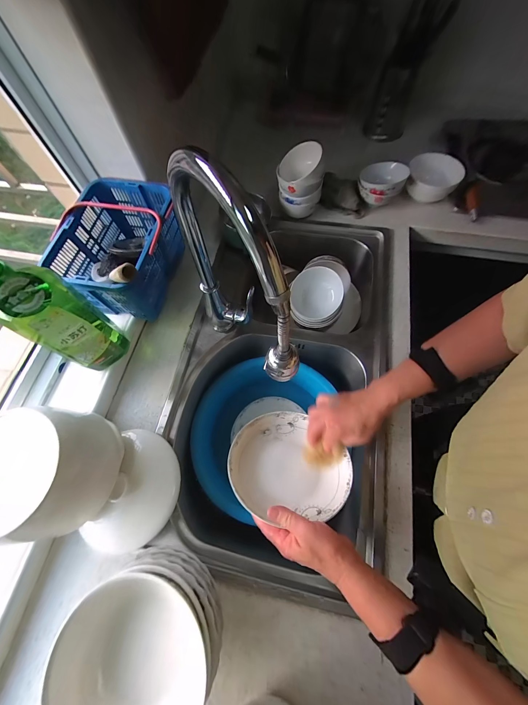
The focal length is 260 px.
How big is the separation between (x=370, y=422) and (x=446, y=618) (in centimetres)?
21.2

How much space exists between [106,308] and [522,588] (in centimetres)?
66.3

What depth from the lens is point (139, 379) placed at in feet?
1.807

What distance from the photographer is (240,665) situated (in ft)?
1.203

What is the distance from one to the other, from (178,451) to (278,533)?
243 mm

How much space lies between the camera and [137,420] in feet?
1.681

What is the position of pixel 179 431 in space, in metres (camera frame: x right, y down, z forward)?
(-0.165, 0.155, 0.514)

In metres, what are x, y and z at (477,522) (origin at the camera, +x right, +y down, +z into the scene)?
(0.200, 0.159, 0.246)

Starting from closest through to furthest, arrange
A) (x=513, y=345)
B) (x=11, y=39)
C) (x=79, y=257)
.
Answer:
(x=513, y=345)
(x=11, y=39)
(x=79, y=257)

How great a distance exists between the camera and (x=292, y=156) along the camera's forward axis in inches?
25.71

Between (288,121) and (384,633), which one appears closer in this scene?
(384,633)

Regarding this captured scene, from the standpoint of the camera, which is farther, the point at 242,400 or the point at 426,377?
the point at 242,400

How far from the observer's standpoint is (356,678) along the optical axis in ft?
1.180

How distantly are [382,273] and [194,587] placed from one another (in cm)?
69.9

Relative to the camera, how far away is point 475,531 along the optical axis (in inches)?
9.64

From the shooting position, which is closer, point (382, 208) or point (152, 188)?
point (152, 188)

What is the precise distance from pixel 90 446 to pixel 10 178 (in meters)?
0.850

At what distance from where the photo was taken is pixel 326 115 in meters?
0.790

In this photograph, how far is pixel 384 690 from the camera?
35.5cm

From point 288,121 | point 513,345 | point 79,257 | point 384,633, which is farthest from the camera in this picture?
point 288,121

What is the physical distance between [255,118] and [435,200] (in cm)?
58.3

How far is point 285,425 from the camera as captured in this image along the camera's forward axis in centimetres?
51.2

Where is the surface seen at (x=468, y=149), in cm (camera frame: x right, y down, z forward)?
(61.7, -61.2, 79.2)
